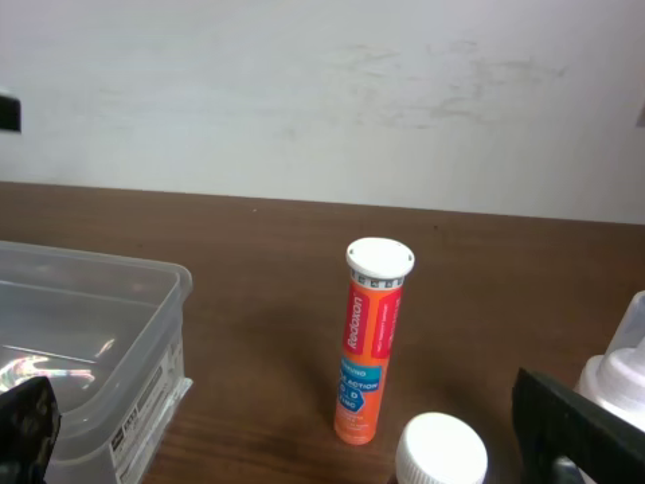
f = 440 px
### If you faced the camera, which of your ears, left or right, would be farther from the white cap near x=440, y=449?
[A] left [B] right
[B]

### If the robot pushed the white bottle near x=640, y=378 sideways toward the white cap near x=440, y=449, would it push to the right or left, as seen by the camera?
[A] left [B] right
[A]

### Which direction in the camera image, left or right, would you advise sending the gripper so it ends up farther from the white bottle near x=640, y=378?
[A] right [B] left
[B]

